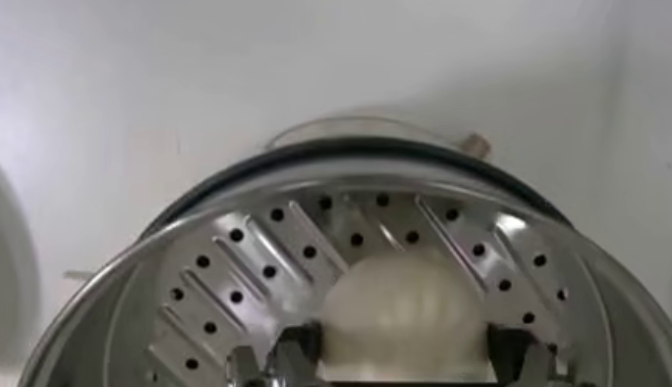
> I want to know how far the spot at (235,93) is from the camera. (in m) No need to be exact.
about 0.38m
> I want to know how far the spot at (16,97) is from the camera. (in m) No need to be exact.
about 0.38m
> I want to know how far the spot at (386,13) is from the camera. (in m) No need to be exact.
about 0.37m
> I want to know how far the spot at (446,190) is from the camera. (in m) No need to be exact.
about 0.18m
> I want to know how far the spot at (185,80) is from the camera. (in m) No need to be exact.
about 0.38m
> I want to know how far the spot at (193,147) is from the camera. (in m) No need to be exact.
about 0.39m
